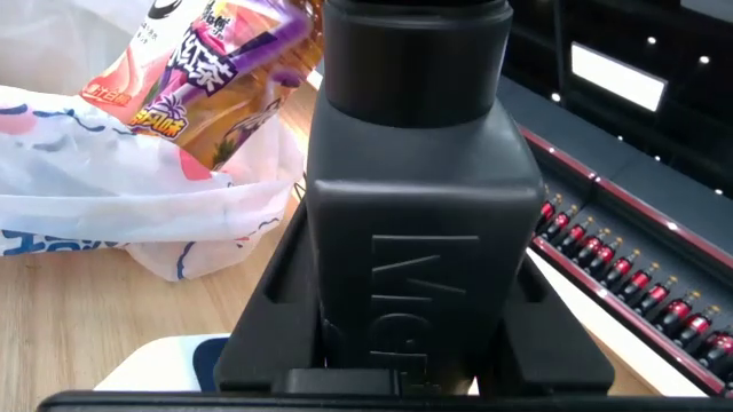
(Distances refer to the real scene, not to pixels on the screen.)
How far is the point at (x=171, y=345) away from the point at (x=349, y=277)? approximately 0.095 m
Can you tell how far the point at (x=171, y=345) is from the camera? approximately 0.125 m
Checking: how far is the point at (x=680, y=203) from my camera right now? approximately 1.844 m
